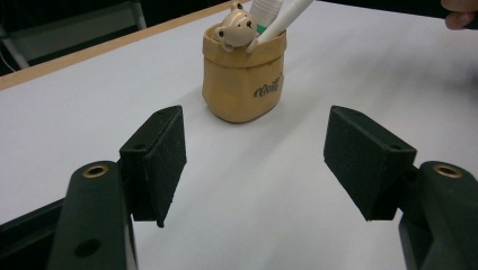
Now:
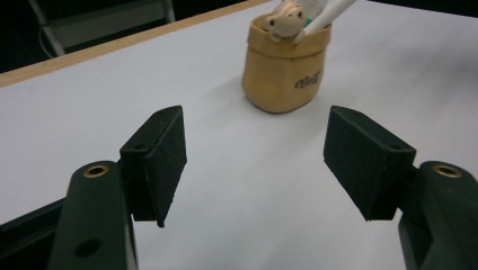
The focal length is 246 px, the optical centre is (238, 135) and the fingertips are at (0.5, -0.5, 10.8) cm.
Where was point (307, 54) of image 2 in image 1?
[262, 62]
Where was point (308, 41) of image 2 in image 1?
[262, 49]
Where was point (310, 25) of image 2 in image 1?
[264, 33]
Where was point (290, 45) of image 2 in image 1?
[243, 55]
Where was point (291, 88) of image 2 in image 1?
[250, 97]
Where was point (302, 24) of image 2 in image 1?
[253, 33]
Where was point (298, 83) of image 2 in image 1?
[256, 92]
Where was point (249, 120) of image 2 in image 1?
[214, 131]
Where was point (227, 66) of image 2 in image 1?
[189, 76]
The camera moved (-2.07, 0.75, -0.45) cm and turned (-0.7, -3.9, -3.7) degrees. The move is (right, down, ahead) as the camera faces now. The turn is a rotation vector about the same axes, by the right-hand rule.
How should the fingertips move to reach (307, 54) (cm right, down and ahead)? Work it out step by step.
Match in image 1: (262, 62)
Lens distortion: small
With the camera's turn undone = (262, 62) rotated by (0.7, 3.9, 3.7) degrees = (284, 60)
Shift in x = 284 - 307 = -23 px
Pixels from centre = 284 - 238 = 46 px
Depth = (focal length * move right - pixels from centre * move ahead) / shift = (246 * (-2.07) - 46 * (-0.45)) / (-23) = (-509.22 - (-20.7)) / (-23) = -488.52 / (-23) = 21.2 cm
Right of the camera = (x - centre x) * depth / focal length = (307 - 238) * 21.2 / 246 = 5.9 cm
Down from the camera = (y - centre y) * depth / focal length = (54 - 135) * 21.2 / 246 = -7.0 cm
Offset = (right, down, depth) - fingertips = (5.9, -7.0, 21.2) - (0.5, -0.5, 10.8) = (5.4, -6.5, 10.4) cm
If I closed now, would that point be between the fingertips? no
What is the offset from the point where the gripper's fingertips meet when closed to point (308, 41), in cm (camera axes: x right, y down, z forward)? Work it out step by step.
Match in image 1: (262, 49)
Lens distortion: small
With the camera's turn undone = (262, 49) rotated by (0.7, 3.9, 3.7) degrees = (285, 47)
Shift in x = 285 - 308 = -23 px
Pixels from centre = 285 - 238 = 47 px
Depth = (focal length * move right - pixels from centre * move ahead) / shift = (246 * (-2.07) - 47 * (-0.45)) / (-23) = (-509.22 - (-21.15)) / (-23) = -488.07 / (-23) = 21.2 cm
Right of the camera = (x - centre x) * depth / focal length = (308 - 238) * 21.2 / 246 = 6.0 cm
Down from the camera = (y - centre y) * depth / focal length = (41 - 135) * 21.2 / 246 = -8.1 cm
Offset = (right, down, depth) - fingertips = (6.0, -8.1, 21.2) - (0.5, -0.5, 10.8) = (5.5, -7.6, 10.4) cm
If I closed now, would that point be between the fingertips? no
